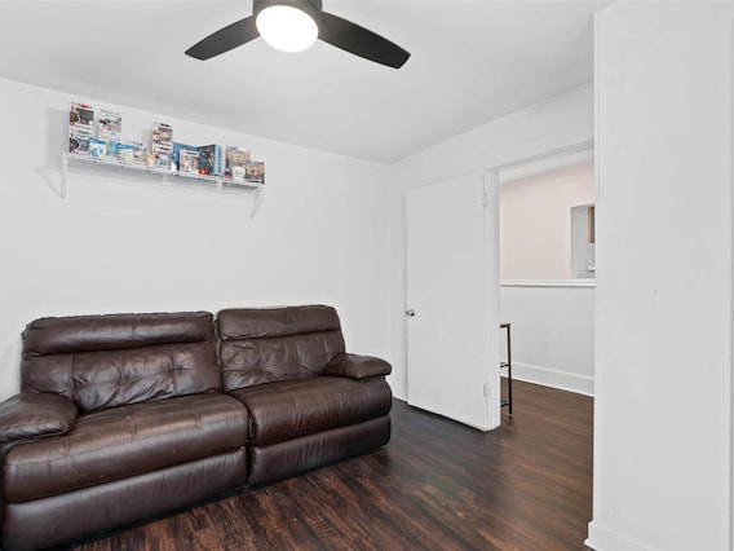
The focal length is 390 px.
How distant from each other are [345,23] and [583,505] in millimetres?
2496

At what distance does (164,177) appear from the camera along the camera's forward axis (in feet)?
9.24

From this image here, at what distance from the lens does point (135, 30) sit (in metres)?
1.89

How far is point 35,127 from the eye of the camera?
2.43 m

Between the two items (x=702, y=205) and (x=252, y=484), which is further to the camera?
(x=252, y=484)

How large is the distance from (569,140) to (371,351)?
2524 mm

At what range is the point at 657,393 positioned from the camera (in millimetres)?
1533

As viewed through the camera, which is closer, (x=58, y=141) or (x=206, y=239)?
(x=58, y=141)

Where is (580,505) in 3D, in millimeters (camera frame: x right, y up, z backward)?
(1102, -1181, -1994)

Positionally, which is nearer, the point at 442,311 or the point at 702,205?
the point at 702,205

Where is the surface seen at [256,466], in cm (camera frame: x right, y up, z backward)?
(-62, -106, -217)

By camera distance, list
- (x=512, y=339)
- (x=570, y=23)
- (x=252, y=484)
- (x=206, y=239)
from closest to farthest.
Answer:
(x=570, y=23)
(x=252, y=484)
(x=206, y=239)
(x=512, y=339)

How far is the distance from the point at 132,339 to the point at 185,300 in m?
0.56

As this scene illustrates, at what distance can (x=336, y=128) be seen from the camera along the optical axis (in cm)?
311

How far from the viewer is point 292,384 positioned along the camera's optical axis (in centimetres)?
260

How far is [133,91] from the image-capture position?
2.49 metres

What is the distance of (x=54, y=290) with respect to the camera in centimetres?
247

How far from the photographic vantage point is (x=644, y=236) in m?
1.58

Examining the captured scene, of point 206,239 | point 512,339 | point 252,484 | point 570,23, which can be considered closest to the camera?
point 570,23

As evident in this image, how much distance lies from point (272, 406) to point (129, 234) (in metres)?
1.60

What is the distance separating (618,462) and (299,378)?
77.7 inches

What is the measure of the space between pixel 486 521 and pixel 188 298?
2427 mm

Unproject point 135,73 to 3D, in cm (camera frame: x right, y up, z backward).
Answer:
(-135, 118, -228)
